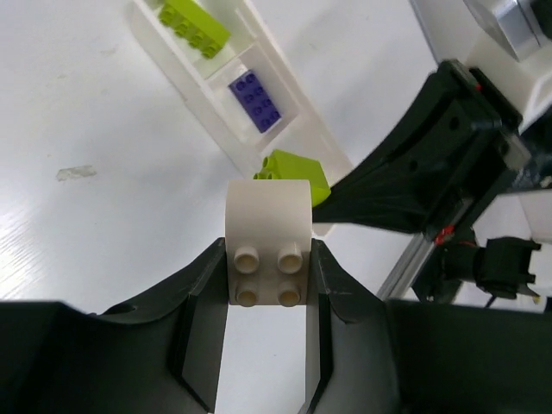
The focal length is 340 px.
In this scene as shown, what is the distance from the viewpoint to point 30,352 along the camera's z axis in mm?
36

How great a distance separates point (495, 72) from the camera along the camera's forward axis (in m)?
0.183

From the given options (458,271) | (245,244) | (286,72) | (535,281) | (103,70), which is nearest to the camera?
(245,244)

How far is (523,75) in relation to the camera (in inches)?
6.60

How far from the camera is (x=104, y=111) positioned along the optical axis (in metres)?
0.306

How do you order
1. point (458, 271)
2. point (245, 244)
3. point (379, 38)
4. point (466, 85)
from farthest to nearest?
point (458, 271) → point (379, 38) → point (466, 85) → point (245, 244)

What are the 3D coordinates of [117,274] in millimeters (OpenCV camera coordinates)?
(-148, 60, 315)

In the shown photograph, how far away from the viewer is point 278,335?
415 millimetres

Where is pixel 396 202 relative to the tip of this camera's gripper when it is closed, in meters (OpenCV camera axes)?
(0.087, -0.022, 0.078)

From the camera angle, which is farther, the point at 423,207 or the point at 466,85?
the point at 423,207

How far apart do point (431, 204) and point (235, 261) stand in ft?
0.508

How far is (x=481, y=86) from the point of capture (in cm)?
18.8

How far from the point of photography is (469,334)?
3.2cm

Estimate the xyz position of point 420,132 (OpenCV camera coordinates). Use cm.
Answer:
(8.6, -4.7, 20.2)

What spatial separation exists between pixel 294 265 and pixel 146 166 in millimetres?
250

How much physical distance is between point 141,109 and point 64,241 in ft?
0.457

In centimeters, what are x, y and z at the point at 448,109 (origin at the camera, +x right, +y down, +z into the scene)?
(9.2, -5.4, 17.9)

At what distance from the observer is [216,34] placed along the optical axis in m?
0.326

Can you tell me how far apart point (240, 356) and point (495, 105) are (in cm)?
34.3

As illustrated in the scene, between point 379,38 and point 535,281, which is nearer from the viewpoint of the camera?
point 535,281

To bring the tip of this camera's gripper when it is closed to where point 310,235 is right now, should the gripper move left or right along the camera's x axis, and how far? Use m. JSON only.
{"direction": "right", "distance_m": 0.019}

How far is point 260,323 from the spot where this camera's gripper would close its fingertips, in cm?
27.7

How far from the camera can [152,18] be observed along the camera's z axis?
270mm

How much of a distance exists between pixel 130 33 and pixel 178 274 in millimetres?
305

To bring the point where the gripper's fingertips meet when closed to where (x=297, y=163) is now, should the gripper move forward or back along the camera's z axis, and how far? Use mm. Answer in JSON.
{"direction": "forward", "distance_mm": 82}

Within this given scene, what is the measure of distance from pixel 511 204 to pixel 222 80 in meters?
0.692

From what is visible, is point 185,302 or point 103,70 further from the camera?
point 103,70
